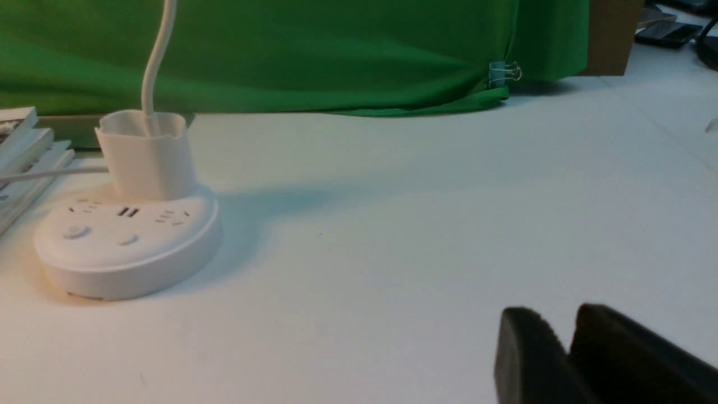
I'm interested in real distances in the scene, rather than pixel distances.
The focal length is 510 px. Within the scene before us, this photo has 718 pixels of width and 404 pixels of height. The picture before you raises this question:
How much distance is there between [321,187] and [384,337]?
0.19m

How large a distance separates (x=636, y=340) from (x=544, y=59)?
1.939ft

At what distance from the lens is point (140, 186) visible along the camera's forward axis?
398mm

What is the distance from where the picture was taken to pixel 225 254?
15.67 inches

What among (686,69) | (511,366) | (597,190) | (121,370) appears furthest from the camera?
(686,69)

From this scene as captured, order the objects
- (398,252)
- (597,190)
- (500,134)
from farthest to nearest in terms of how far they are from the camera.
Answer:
(500,134) > (597,190) > (398,252)

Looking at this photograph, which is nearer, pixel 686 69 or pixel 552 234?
pixel 552 234

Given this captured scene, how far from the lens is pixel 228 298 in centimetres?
35.7

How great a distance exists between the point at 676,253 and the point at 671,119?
27.7cm

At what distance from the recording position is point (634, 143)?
0.55 m

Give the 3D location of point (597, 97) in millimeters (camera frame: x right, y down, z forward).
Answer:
(308, -142, 659)

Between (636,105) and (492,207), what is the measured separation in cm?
32.0

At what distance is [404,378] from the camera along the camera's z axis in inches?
11.76

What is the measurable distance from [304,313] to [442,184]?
203mm

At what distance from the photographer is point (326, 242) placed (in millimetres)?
409

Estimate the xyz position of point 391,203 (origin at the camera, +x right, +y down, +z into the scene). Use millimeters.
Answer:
(29, -3, 456)

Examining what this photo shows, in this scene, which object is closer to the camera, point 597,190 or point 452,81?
point 597,190

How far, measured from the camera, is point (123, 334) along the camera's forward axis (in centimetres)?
33.0

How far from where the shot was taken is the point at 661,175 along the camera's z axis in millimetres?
491

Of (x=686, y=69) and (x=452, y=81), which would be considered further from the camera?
(x=686, y=69)

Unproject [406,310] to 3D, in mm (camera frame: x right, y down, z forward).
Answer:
(32, 70, 345)

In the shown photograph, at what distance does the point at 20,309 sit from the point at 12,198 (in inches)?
5.81

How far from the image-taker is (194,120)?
615mm
